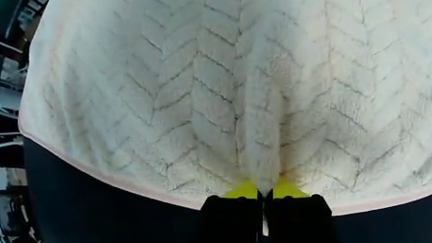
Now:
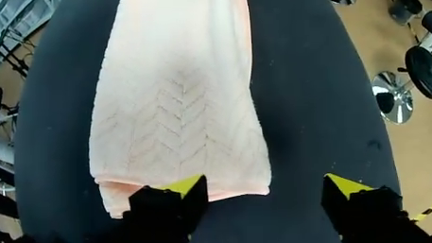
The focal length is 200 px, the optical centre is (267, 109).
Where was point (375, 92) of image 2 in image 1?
out of view
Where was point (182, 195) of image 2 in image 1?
on the gripper
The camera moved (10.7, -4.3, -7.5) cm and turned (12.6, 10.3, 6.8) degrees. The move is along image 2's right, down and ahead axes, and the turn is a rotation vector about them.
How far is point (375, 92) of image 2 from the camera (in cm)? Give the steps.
In image 1: out of view, so can't triangulate
Depth by eye ≈ 107.1 cm
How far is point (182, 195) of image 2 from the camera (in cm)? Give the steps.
In image 1: it moves with the camera, so can't triangulate
Depth by eye ≈ 7.4 cm
